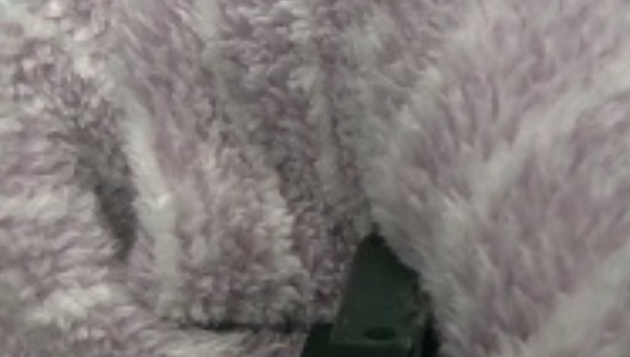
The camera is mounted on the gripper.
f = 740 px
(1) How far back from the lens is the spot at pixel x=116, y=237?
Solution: around 10.1 centimeters
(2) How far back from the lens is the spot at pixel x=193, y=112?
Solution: around 9.8 centimeters
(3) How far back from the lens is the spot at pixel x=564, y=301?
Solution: around 7.0 centimeters
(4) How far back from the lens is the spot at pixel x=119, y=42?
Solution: around 10.1 centimeters
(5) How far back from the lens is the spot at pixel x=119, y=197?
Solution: around 10.2 centimeters
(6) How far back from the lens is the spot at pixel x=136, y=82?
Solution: around 10.0 centimeters
